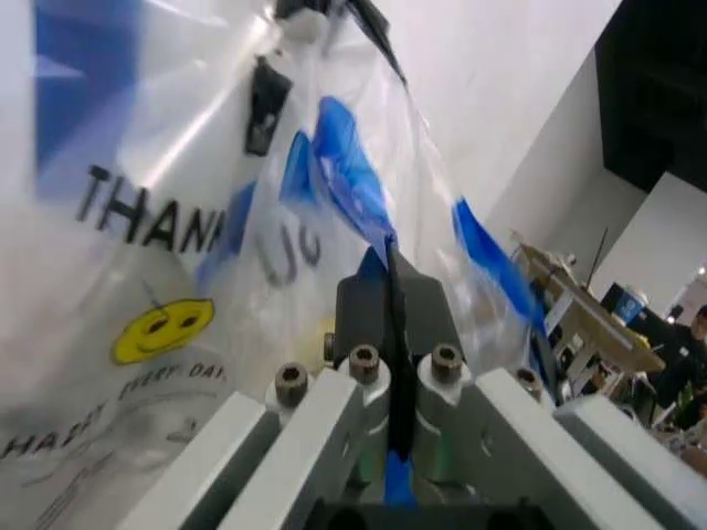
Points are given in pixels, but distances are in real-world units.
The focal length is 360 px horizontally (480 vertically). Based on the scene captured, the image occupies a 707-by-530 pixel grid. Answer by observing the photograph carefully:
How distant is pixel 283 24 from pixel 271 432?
256 mm

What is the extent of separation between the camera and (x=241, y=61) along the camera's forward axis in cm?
26.1

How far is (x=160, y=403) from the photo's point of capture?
382 mm

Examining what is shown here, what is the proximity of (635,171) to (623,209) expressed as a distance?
1.537 feet

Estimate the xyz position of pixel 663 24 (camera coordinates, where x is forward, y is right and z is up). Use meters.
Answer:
(3.747, 3.278, 1.924)

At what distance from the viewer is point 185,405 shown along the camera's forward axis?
405 mm

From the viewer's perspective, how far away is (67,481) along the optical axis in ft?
0.94

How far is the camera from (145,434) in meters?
0.39

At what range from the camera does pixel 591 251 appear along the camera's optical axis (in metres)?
4.96

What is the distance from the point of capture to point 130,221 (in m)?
0.24

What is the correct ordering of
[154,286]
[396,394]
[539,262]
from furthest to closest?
[539,262] > [154,286] > [396,394]

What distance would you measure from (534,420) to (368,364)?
3.6cm

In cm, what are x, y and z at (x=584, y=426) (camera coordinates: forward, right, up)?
(6.8, 4.4, -2.2)

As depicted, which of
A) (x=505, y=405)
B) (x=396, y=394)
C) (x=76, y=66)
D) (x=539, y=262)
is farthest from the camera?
(x=539, y=262)

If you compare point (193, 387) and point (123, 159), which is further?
point (193, 387)

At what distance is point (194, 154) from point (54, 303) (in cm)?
11.6

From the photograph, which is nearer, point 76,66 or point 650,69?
point 76,66

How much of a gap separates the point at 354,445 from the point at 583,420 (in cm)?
4.6

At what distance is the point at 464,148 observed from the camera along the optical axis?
52.6cm

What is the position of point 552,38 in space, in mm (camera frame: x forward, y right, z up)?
(532, 302, 259)

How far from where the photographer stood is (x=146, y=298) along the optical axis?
277 mm

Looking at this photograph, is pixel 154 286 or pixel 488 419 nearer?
pixel 488 419

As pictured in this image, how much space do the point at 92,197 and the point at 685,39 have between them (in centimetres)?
525.7
